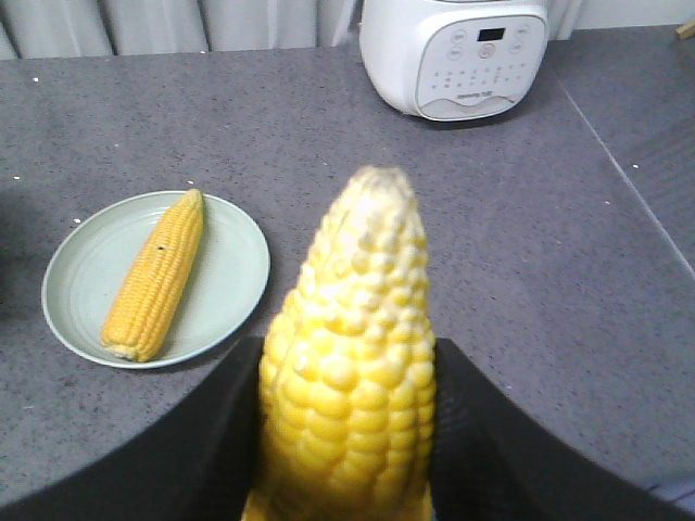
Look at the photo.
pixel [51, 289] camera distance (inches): 18.9
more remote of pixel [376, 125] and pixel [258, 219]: pixel [376, 125]
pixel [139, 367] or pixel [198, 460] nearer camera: pixel [198, 460]
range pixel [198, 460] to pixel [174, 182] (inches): 22.3
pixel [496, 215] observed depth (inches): 23.5
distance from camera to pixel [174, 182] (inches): 23.7
